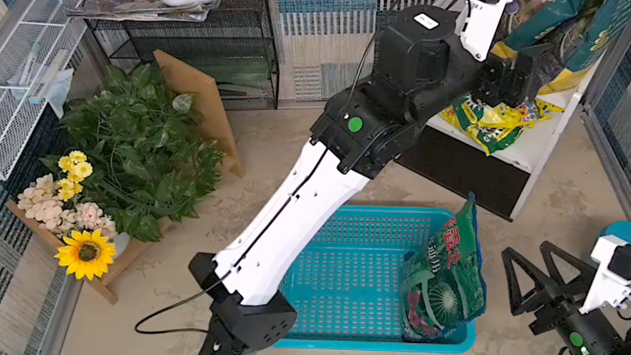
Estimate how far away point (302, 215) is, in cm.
48.3
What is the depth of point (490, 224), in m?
1.010
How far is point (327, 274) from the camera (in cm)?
94.8
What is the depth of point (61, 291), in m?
0.975
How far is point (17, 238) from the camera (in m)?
0.852
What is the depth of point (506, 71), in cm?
51.7
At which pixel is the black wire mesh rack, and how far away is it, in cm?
(233, 45), 112.8 cm
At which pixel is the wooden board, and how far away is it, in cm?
(202, 89), 87.6 cm
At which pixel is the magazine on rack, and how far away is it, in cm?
(140, 4), 91.2 cm
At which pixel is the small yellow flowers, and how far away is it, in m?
(76, 165), 0.712 m
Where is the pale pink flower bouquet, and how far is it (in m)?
(41, 201), 0.760 m
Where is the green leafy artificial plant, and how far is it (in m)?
(146, 156), 0.788 m
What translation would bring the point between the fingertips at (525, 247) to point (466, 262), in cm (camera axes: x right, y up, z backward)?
-5.9, -3.8, -7.7
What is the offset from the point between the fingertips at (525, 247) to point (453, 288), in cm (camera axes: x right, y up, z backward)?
-7.2, -8.3, -10.1
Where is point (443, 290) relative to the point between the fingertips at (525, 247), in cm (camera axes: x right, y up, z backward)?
-8.4, -9.1, -11.7
